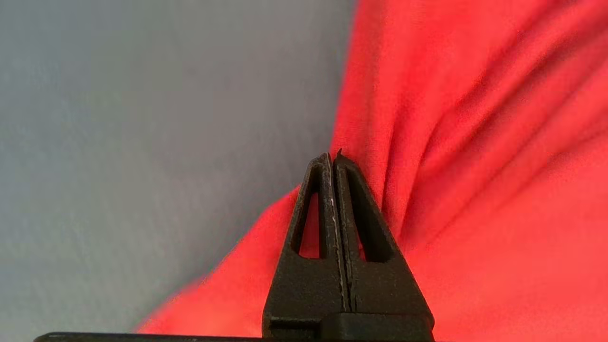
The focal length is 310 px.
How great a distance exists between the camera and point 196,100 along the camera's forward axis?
0.505ft

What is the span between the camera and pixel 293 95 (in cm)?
15.1

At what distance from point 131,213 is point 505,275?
0.649 feet

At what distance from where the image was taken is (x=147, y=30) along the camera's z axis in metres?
0.148

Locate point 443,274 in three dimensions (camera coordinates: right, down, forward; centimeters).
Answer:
(6.8, 4.8, 15.1)

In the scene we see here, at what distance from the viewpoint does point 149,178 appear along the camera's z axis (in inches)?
6.52

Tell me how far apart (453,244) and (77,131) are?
20.2 cm

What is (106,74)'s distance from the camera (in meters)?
0.154

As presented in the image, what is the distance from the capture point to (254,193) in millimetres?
164

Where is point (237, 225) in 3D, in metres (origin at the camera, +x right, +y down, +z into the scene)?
(-0.037, 0.027, 0.169)

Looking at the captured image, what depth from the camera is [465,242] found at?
0.488 ft

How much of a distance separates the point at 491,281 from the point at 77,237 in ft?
0.739

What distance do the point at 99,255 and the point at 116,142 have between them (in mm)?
70

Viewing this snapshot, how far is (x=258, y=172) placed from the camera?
0.528 feet

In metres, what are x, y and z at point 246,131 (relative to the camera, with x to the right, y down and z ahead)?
(-0.030, -0.023, 0.156)

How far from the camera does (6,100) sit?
16.1 centimetres

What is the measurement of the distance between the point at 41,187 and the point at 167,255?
80mm

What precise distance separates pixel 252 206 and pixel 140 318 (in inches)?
4.15
